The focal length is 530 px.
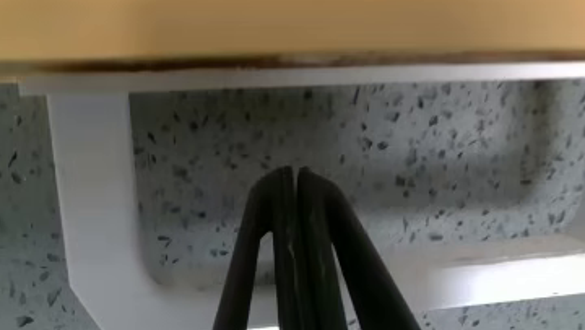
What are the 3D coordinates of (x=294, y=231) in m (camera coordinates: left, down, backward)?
(0.000, 0.013, -0.103)

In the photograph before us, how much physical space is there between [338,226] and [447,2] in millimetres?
48

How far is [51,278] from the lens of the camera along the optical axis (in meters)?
0.140

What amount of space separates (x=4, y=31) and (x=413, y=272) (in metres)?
0.095

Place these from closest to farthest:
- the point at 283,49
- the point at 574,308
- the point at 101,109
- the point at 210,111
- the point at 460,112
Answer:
the point at 283,49, the point at 101,109, the point at 210,111, the point at 460,112, the point at 574,308

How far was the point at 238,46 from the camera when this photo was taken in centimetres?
6.9

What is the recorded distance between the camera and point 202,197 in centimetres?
14.8

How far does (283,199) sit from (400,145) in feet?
0.199

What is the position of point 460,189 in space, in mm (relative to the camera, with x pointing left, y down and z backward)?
(-52, 8, -168)

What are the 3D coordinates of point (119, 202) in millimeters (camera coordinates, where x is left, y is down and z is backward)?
(34, 7, -101)

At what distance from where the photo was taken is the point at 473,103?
0.165 m

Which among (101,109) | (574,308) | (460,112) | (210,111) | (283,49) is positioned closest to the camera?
(283,49)

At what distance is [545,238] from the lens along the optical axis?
136 millimetres

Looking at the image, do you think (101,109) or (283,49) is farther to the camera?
(101,109)

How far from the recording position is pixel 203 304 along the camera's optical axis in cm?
10.9

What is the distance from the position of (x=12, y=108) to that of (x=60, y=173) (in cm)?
4.8

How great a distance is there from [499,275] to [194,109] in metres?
0.088

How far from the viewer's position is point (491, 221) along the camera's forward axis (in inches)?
6.80

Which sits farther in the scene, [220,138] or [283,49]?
[220,138]

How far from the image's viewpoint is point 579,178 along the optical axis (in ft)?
0.586

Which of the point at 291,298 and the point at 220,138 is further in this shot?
the point at 220,138

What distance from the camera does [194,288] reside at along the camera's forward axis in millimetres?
110
